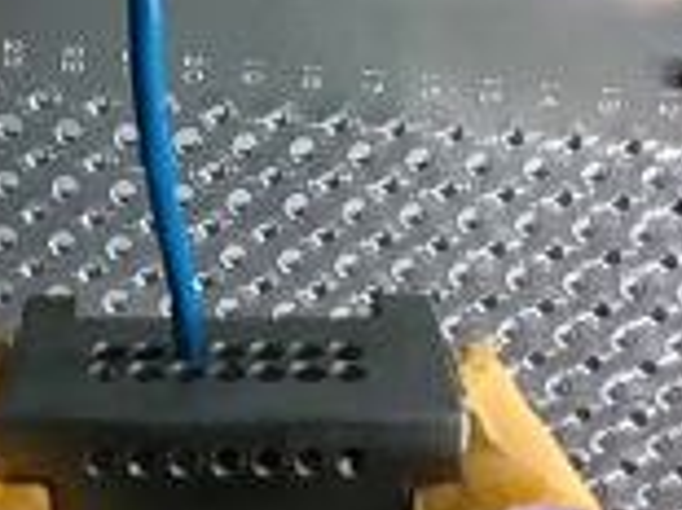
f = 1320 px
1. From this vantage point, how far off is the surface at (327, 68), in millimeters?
440 millimeters
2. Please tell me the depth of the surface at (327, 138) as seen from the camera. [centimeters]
44.8 centimeters
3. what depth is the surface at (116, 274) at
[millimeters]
456 millimeters
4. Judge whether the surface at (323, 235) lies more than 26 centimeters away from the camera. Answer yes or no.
yes
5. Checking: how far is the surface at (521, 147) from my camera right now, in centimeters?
45.6 centimeters
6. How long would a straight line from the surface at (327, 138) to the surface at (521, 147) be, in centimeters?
6.6 centimeters
